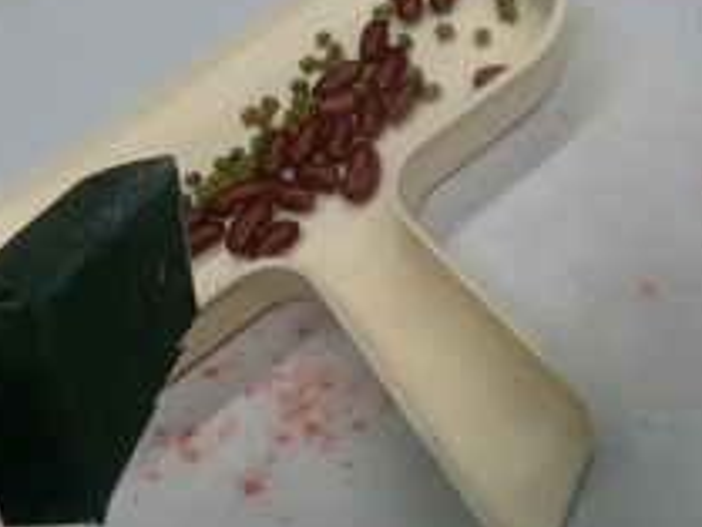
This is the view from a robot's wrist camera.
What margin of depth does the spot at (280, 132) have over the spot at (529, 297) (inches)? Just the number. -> 1.8
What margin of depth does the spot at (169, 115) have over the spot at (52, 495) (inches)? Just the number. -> 6.1
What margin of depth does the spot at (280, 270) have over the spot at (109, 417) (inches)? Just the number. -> 3.3
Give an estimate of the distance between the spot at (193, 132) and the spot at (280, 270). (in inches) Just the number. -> 3.0
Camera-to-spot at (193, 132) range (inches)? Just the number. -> 8.8
